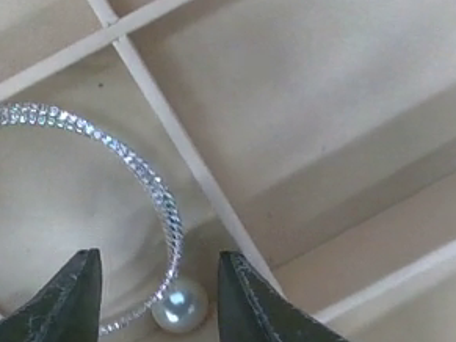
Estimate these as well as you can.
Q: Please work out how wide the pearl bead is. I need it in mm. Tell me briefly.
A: 15 millimeters or so.
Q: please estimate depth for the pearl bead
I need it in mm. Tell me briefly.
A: Approximately 163 millimeters.
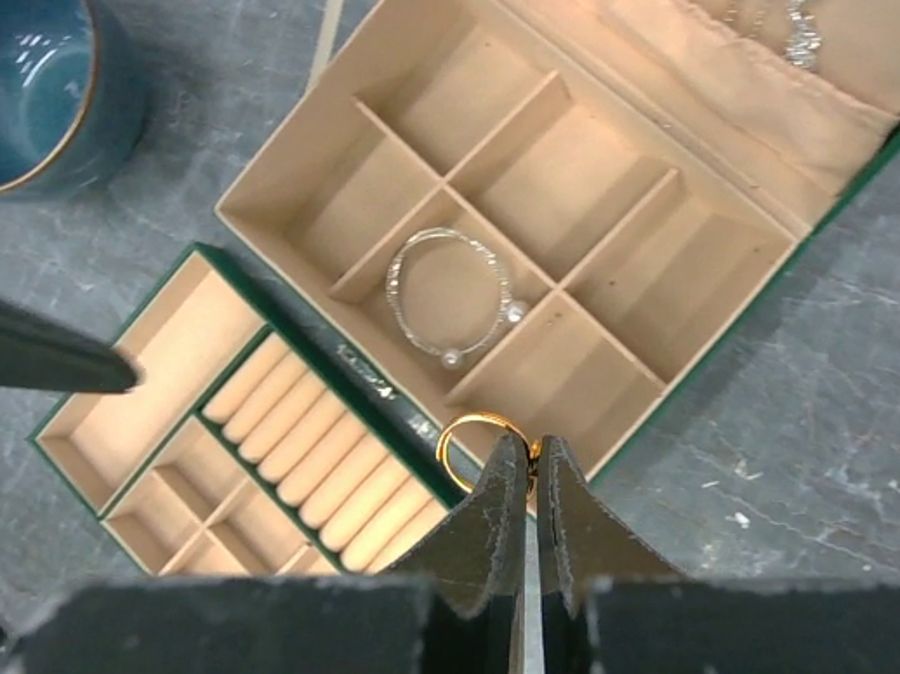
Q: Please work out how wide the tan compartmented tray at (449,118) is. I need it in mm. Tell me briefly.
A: 230 millimeters or so.
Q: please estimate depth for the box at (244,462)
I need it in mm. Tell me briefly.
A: Approximately 368 millimeters.
